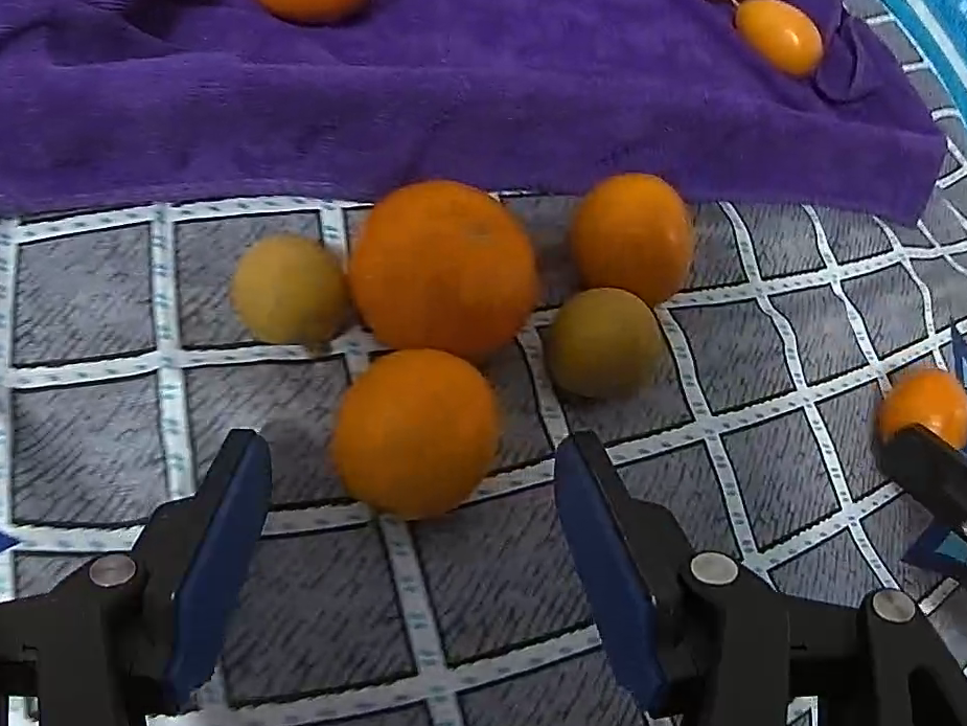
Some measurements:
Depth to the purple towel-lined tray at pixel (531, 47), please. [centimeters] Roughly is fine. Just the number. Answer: 20
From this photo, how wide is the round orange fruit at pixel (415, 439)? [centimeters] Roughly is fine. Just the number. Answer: 3
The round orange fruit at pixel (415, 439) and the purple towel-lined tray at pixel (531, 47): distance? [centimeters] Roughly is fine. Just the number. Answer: 15
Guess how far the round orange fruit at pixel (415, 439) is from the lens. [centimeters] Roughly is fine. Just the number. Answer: 11
